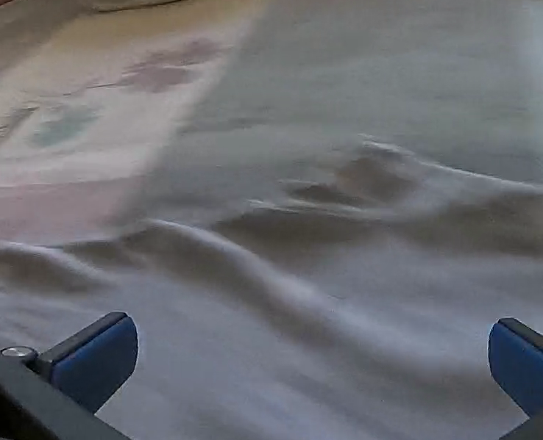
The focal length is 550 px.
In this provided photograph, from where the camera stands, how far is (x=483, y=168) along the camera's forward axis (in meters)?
0.256

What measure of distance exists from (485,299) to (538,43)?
229mm

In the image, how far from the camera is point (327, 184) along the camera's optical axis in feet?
0.844

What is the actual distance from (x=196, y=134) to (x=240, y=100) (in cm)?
4.4

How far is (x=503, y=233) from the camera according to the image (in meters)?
0.214

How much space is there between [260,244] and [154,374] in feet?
0.253

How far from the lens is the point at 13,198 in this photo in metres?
0.379

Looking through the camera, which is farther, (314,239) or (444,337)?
(314,239)

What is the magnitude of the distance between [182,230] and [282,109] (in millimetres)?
124

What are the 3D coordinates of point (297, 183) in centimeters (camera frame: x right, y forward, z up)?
(1.3, 26.5, 1.8)

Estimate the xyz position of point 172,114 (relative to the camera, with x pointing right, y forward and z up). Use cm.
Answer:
(-7.4, 40.0, 7.7)

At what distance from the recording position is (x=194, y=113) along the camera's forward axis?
0.389 meters

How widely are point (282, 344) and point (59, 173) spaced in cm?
24.8

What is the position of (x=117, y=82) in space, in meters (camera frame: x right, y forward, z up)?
(-0.145, 0.489, 0.126)

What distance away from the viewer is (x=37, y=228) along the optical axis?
337 millimetres

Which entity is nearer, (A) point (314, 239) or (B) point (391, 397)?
(B) point (391, 397)

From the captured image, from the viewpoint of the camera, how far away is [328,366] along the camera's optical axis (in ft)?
0.653

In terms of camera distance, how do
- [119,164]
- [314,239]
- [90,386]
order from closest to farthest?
1. [90,386]
2. [314,239]
3. [119,164]

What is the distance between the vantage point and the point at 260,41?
0.456m

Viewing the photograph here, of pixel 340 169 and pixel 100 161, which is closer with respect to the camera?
pixel 340 169

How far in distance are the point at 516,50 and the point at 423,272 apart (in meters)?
0.208

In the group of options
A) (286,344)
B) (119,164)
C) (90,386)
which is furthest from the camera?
(119,164)

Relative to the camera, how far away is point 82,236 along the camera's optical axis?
0.296 metres
